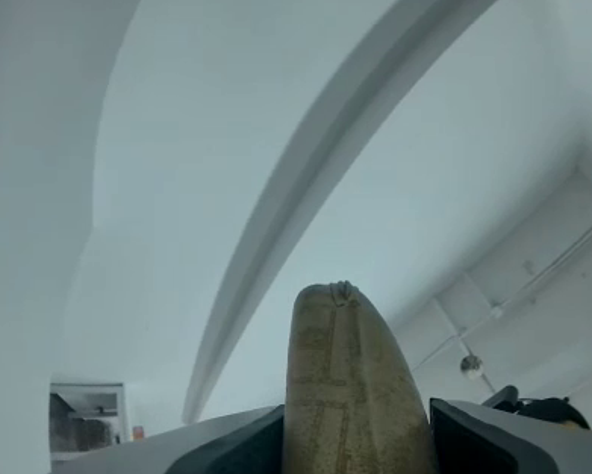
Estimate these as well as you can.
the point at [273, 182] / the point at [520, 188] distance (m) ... 1.471
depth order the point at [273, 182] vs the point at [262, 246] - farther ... point at [262, 246]
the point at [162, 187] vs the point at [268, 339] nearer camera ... point at [162, 187]
